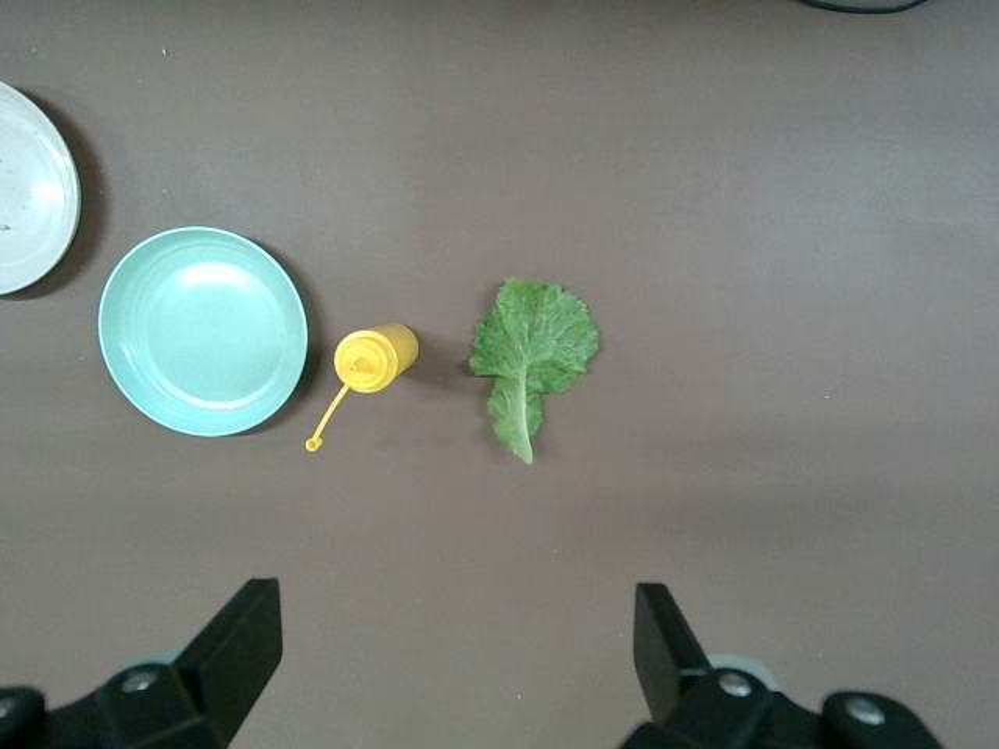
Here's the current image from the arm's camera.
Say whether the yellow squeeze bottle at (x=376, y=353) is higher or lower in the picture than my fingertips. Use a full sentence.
In the picture, the yellow squeeze bottle at (x=376, y=353) appears higher than the fingertips.

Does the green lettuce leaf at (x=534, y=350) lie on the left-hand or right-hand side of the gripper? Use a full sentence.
The green lettuce leaf at (x=534, y=350) lies to the gripper's right.

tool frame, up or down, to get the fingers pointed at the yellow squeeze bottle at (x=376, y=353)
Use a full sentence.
In the gripper frame, pointing straight at the yellow squeeze bottle at (x=376, y=353) requires the gripper to move up.

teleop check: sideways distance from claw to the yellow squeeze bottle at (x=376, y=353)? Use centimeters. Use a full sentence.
Laterally, the yellow squeeze bottle at (x=376, y=353) lies away from the gripper tips by 7.9 centimeters left.

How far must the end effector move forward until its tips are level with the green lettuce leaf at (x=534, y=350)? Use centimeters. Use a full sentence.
Only counting the approach direction, the green lettuce leaf at (x=534, y=350) is forward of the fingertip plane by 41.8 centimeters.

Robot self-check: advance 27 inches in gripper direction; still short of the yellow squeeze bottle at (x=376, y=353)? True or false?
False.

